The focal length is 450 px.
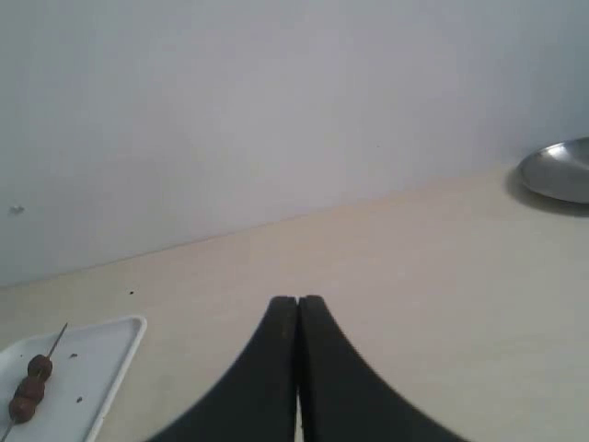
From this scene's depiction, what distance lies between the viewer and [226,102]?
1.981 ft

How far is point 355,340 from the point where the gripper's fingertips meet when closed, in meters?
0.327

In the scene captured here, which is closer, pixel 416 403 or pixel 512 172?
pixel 416 403

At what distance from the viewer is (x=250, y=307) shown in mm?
514

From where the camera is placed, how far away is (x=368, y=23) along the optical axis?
0.564 meters

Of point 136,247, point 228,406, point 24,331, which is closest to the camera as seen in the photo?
point 228,406

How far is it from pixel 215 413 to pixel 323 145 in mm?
580

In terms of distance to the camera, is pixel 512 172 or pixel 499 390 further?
pixel 512 172

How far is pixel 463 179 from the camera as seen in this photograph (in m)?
0.657

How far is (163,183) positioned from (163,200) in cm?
2.7

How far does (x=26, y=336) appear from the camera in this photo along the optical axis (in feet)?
1.884

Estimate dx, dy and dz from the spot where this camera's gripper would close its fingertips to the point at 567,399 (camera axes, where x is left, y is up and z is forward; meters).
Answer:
(-0.193, -0.106, 0.204)

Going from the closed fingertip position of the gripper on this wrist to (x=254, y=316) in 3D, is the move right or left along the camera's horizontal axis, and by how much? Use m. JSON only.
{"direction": "left", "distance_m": 0.044}

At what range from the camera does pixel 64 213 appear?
674 millimetres

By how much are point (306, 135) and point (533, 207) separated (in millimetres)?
298

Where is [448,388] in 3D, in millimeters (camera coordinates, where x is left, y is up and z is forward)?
(-121, -145, 357)

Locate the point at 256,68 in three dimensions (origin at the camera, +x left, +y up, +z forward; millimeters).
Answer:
(47, 172, 584)

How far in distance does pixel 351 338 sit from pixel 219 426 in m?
0.385

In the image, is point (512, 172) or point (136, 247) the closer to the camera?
point (512, 172)

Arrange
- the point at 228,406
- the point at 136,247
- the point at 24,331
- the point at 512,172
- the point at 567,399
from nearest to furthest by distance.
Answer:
the point at 228,406
the point at 567,399
the point at 24,331
the point at 512,172
the point at 136,247

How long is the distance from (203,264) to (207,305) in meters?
0.097

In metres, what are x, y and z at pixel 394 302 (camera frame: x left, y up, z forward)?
(-0.102, -0.101, 0.460)

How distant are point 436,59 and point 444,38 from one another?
0.086ft

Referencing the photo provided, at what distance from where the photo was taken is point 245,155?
2.093 ft

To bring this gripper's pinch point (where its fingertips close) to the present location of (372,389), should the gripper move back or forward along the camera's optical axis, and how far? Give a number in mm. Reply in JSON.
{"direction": "back", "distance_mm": 45}

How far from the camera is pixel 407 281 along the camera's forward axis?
1.586 feet

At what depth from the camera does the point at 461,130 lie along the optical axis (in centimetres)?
63.3
